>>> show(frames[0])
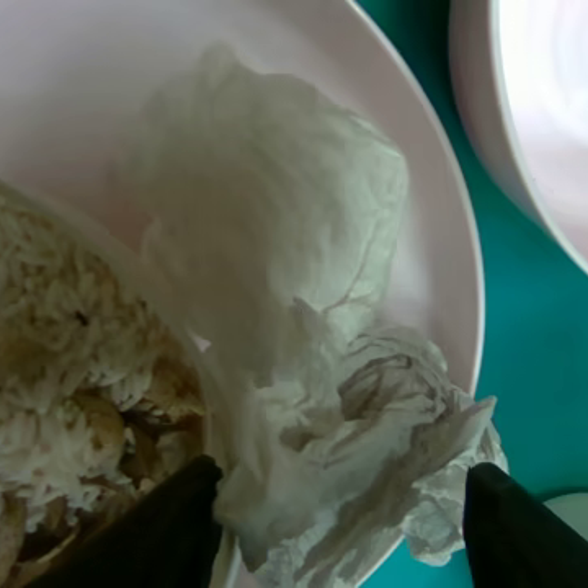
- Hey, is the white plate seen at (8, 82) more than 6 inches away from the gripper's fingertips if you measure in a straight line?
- no
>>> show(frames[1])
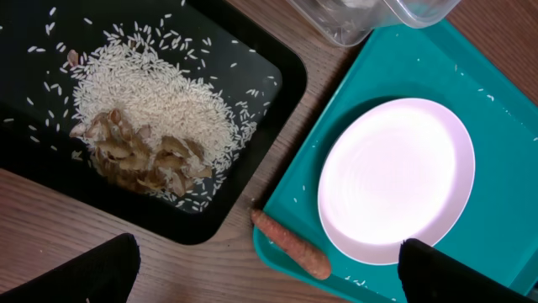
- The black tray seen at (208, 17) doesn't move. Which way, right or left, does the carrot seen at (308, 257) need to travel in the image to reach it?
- left
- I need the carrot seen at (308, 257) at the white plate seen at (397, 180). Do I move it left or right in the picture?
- right
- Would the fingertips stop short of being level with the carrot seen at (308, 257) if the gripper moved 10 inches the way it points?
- no
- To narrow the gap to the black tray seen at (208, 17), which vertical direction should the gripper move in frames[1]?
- up
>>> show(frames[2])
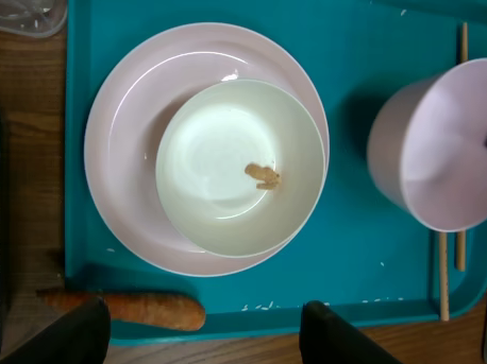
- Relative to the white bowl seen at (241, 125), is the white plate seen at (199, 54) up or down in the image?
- up
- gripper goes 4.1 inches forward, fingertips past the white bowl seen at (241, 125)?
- no
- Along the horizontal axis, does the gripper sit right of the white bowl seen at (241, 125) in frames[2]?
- no
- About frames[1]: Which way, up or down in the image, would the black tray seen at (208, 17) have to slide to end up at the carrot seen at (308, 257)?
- down
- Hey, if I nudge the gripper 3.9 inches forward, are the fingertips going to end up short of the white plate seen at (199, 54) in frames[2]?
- yes
